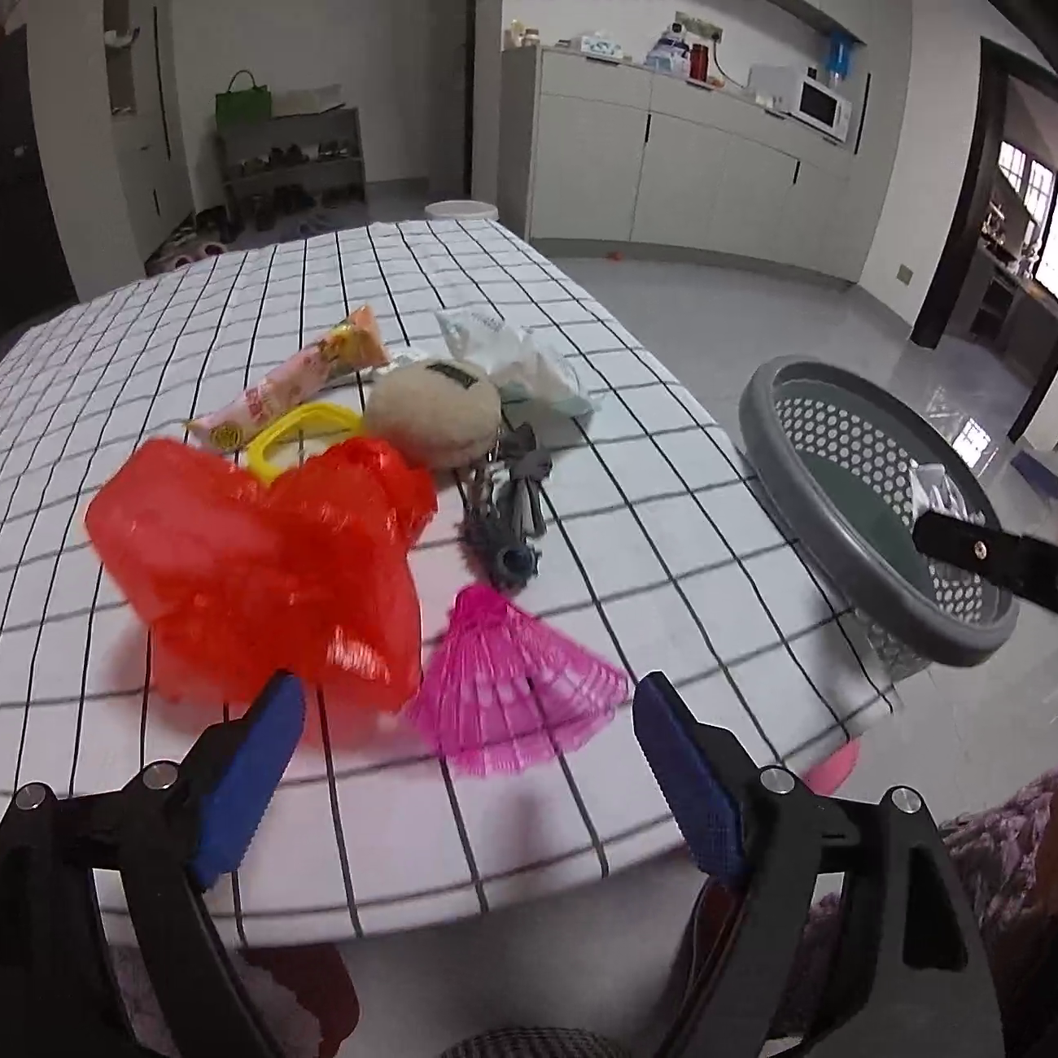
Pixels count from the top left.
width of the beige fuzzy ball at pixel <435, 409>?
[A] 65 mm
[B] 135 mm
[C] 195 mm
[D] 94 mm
[A]
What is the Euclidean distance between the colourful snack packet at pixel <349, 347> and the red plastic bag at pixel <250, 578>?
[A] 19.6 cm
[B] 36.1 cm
[A]
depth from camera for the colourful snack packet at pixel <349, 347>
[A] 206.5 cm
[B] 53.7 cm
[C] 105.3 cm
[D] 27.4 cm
[D]
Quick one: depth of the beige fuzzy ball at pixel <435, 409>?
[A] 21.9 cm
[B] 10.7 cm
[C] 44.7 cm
[A]
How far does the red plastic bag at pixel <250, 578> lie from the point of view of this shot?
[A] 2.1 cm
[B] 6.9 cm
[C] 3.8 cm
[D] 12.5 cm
[D]
